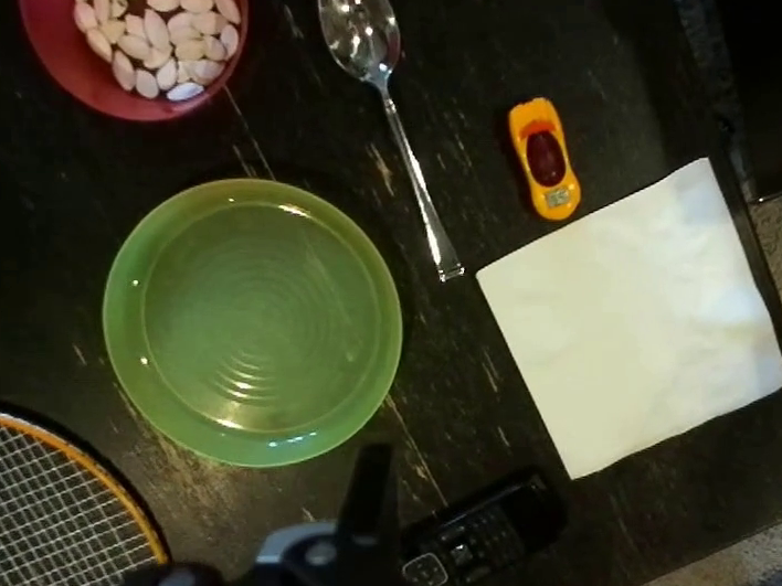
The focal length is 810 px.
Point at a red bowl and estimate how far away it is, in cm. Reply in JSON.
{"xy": [63, 66], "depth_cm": 47.8}
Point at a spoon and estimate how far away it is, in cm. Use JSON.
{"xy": [413, 176], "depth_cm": 50.6}
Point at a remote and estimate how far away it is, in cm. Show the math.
Pixel: (487, 532)
Edge pixels: (463, 497), (499, 570)
Size in the image = √((499 − 463)² + (570 − 497)²) = 81 px
Real size ≈ 5.9 cm
Distance from the camera = focal length × real size / size in the image = 810 × 5.9 / 81 = 59.0 cm
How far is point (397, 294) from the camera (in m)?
0.51
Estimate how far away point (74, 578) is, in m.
0.57
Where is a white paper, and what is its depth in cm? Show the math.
Pixel: (633, 318)
Edge pixels: (520, 375), (751, 269)
Size in the image = √((751 − 520)² + (375 − 269)²) = 254 px
Real size ≈ 16.7 cm
Distance from the camera = focal length × real size / size in the image = 810 × 16.7 / 254 = 53.3 cm
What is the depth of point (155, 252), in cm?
51.3
